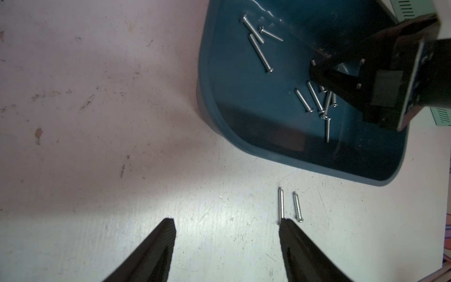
1. The gripper must shift which way to line up with the screw at (270, 68), left or right?
Right.
2. My hand camera: how far up or down to the screw at (270, 68) from my aim? A rough figure will do.
74mm up.
3. What is the depth gap between the gripper fingertips and the screw at (270, 68), along the approach direction only? A rough figure will do.
Approx. 125mm.
